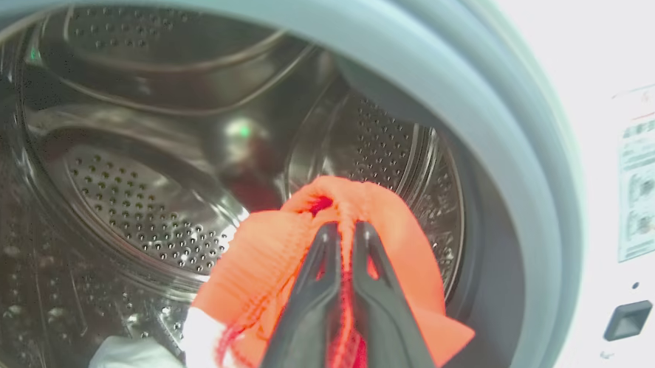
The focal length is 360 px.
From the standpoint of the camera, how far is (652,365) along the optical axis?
0.15 metres

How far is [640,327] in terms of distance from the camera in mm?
137

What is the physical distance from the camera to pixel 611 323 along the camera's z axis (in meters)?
0.14

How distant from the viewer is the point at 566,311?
4.81 inches

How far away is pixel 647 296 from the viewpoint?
128 millimetres

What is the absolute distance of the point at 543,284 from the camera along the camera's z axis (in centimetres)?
11.8

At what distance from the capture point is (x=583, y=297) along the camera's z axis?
0.13 metres

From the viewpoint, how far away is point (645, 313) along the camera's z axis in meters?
0.13

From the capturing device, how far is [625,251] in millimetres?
116
